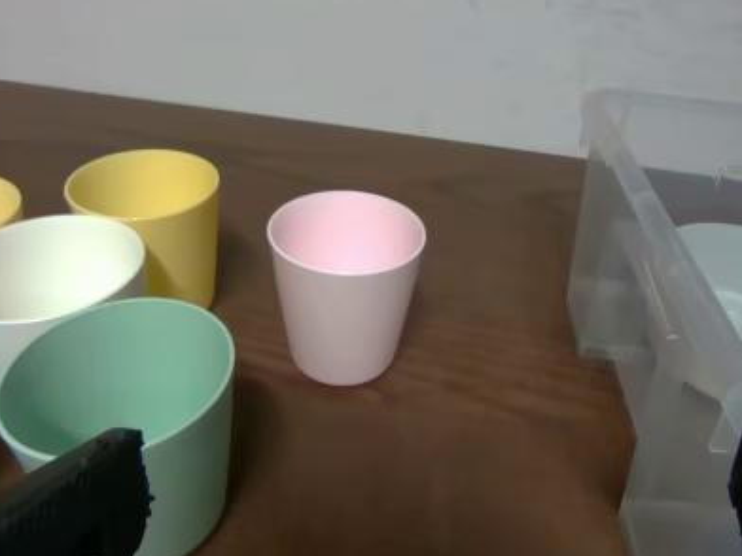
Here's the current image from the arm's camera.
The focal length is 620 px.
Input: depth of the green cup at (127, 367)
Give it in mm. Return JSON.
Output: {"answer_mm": 254}
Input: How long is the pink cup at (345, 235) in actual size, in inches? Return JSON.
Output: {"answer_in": 4.0}
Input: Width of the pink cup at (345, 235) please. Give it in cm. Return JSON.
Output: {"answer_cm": 6.8}
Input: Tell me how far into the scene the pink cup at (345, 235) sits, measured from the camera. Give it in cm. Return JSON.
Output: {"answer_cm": 34.2}
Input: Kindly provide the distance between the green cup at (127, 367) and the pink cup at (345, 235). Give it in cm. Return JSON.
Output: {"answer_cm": 13.1}
